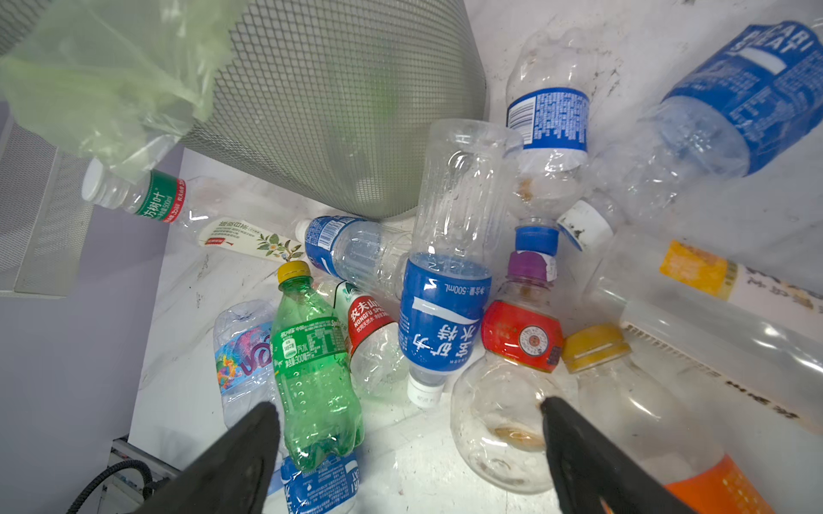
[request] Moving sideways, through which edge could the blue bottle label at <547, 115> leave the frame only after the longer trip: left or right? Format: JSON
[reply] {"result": "left"}
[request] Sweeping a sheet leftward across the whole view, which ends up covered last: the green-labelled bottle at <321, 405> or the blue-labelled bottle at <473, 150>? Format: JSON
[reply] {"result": "the green-labelled bottle"}
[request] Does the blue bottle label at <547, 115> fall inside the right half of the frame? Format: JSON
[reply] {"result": "yes"}
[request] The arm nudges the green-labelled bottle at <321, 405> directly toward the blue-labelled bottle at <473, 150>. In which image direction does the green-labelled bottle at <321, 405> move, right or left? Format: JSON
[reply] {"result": "right"}
